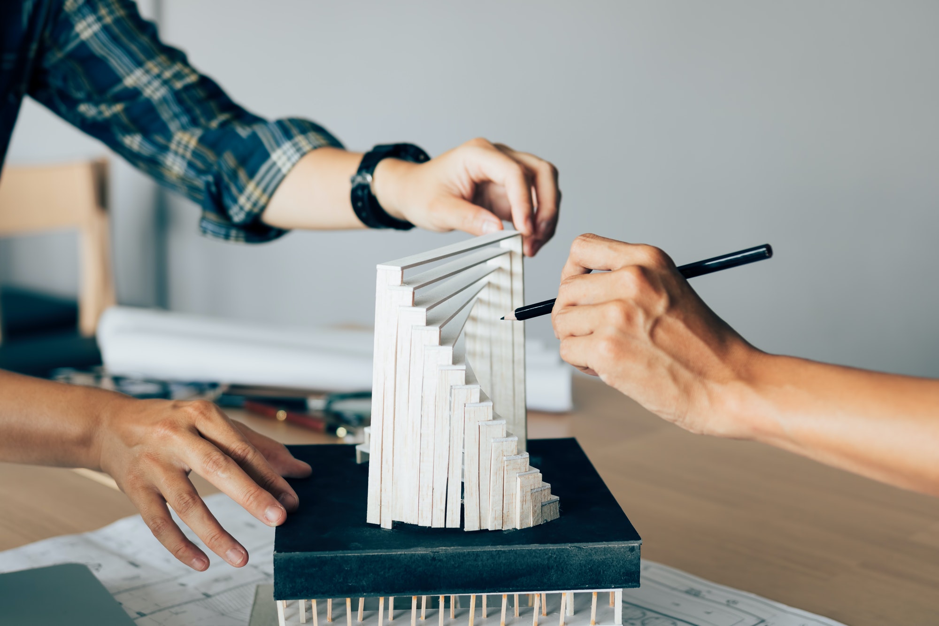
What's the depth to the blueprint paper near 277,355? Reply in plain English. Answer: The blueprint paper near 277,355 sits about 109.7 cm away.
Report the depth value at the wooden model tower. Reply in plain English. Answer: The wooden model tower sits about 60.7 cm away.
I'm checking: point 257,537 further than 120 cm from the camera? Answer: No
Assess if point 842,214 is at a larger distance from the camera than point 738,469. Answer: Yes
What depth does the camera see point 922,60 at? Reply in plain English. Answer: The depth is 137.1 cm.
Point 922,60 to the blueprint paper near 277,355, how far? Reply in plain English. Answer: Looks like 77.2 cm.
